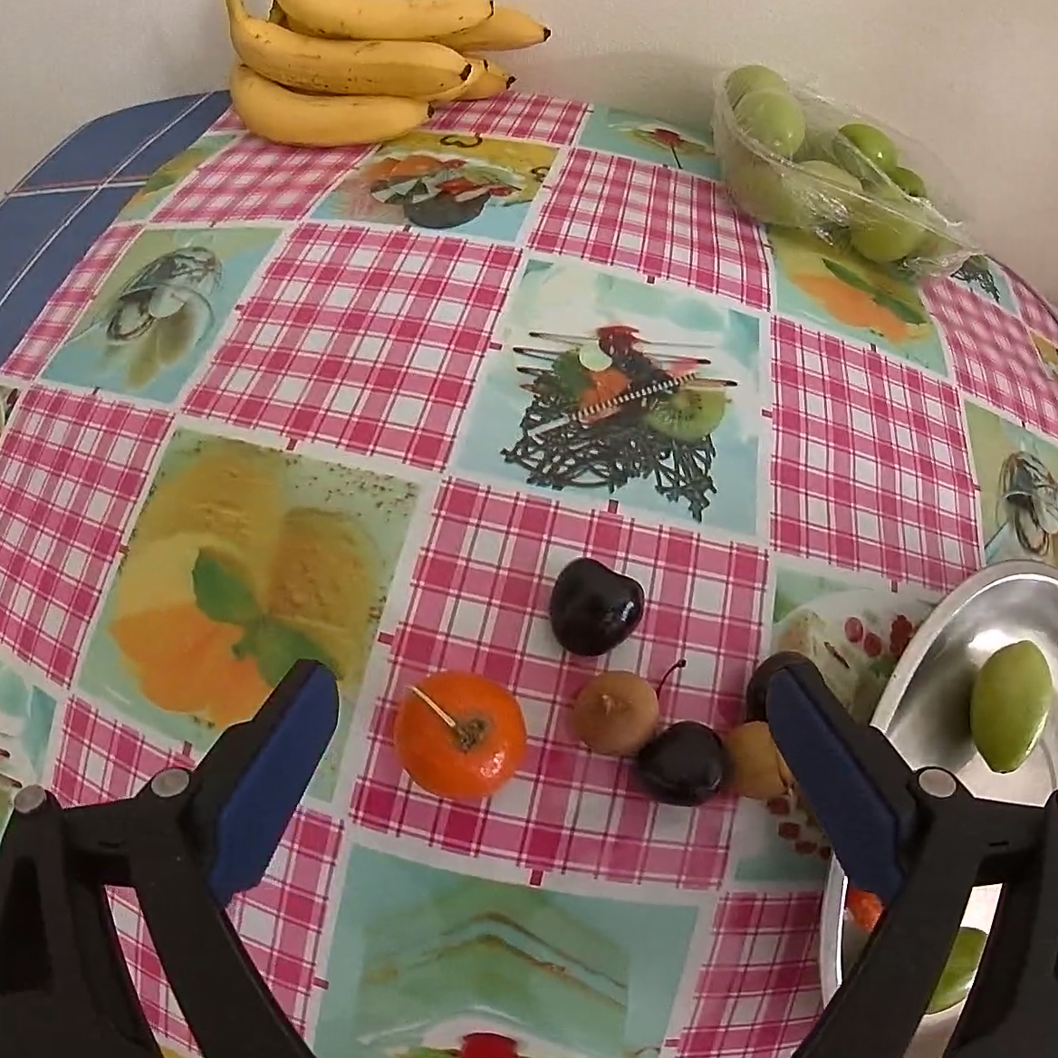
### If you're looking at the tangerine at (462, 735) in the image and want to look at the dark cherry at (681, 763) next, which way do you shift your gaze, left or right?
Right.

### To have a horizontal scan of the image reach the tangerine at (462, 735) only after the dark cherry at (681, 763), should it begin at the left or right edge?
Right.

